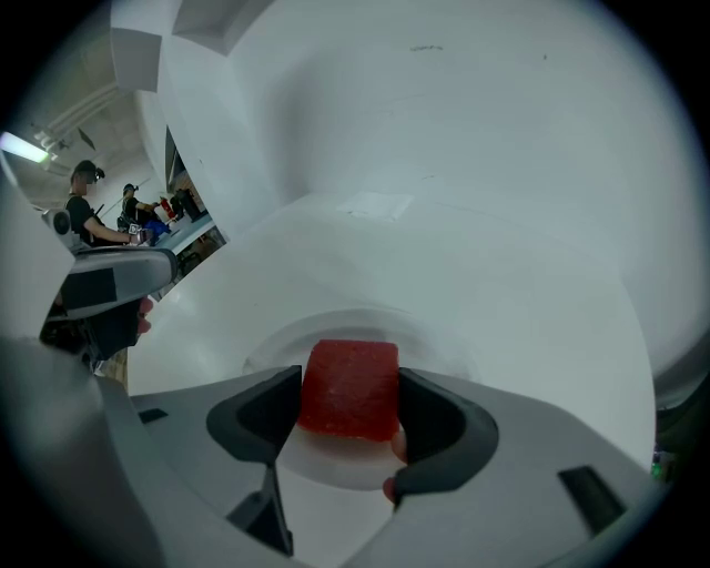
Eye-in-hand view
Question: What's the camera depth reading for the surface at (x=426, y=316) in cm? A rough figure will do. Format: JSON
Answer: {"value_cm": 15}

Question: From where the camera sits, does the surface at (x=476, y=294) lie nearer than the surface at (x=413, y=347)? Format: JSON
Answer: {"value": false}

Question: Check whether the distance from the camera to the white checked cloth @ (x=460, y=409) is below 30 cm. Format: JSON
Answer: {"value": null}

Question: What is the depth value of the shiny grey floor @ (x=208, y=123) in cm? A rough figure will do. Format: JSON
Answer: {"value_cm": null}

